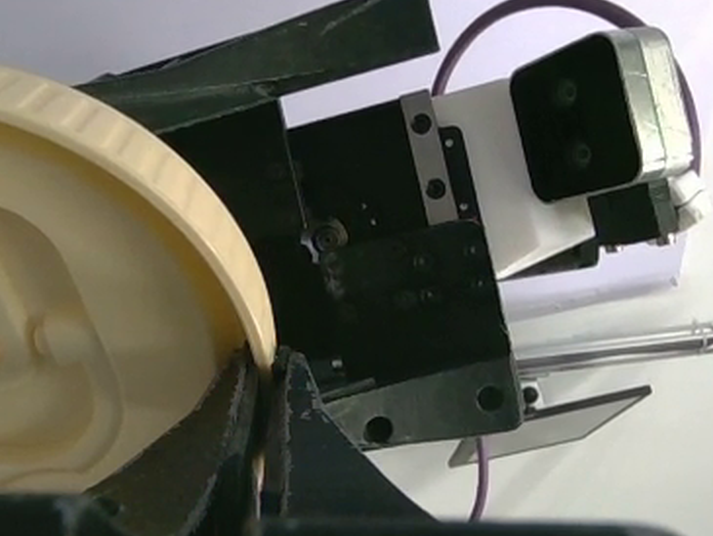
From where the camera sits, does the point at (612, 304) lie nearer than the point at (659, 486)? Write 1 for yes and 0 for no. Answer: 1
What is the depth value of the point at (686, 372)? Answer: 46.8 inches
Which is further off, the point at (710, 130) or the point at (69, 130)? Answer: the point at (710, 130)
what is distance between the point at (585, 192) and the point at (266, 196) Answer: 3.6 inches
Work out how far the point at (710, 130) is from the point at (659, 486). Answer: 25.0 inches
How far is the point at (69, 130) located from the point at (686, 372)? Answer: 47.9 inches
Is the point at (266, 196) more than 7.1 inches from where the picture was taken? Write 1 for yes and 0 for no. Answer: 1
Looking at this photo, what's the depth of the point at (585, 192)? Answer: 8.7 inches
